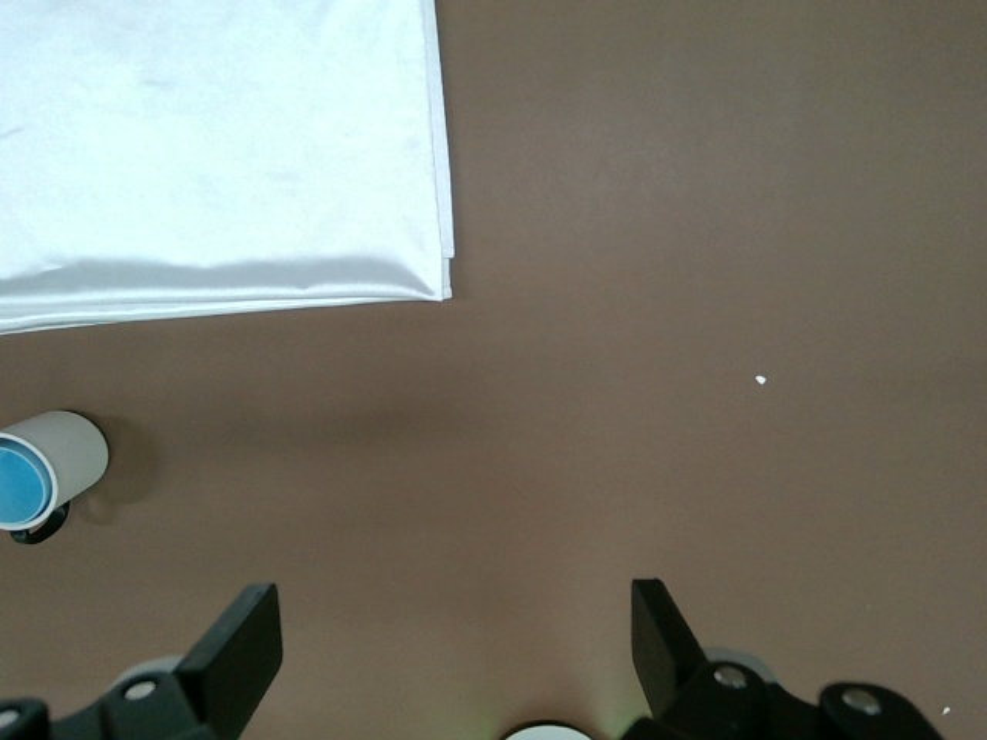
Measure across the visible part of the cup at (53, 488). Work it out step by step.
Actual size ≈ 12.3 cm
Endpoints: (53, 412), (53, 534)
Size in pixels = 534 − 412 = 122 px
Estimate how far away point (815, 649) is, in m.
0.67
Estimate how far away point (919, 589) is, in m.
0.65
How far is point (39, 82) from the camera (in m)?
0.54
